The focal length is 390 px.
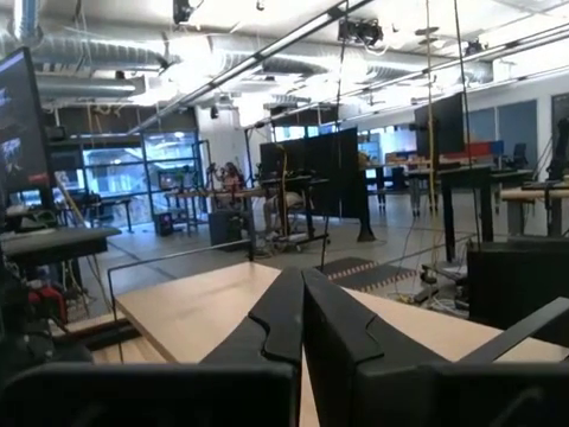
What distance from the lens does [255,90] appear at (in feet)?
16.507

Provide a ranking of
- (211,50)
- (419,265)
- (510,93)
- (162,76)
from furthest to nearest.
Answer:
(510,93), (162,76), (211,50), (419,265)

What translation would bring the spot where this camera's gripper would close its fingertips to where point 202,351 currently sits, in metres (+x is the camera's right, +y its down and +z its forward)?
(-0.069, 0.087, 0.181)

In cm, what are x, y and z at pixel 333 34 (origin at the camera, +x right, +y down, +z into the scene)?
(57.9, -212.3, 459.2)

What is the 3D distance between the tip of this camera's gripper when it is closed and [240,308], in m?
0.281

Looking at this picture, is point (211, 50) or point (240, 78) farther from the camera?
point (240, 78)

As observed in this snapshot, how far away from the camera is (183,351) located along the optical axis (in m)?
0.293

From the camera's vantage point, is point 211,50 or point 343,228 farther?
point 343,228

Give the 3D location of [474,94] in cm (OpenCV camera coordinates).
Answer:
(247.4, -155.4, 510.2)

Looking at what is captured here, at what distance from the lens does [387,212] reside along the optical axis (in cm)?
522.4

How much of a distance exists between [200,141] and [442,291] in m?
3.451

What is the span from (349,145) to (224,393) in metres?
4.570

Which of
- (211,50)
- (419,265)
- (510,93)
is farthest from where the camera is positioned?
(510,93)

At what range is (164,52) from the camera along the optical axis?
13.442ft

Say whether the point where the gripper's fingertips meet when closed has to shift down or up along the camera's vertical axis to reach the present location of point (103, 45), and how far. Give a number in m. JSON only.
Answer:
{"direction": "up", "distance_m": 1.701}

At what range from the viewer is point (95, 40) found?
369.3cm

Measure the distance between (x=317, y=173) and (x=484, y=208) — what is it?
2031 millimetres

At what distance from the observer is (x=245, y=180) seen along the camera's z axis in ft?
16.299

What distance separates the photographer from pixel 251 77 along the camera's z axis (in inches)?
190.13

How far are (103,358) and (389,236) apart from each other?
4.192m

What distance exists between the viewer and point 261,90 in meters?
5.071

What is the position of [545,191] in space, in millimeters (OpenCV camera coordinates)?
(1538, -129, 2319)

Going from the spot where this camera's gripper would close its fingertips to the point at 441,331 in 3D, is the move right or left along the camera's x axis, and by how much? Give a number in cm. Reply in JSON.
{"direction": "right", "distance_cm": 11.3}

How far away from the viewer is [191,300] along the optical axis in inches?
16.32

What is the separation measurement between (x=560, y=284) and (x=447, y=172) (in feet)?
3.569

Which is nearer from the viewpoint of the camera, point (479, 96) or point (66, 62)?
point (66, 62)

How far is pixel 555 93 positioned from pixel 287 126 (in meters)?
3.278
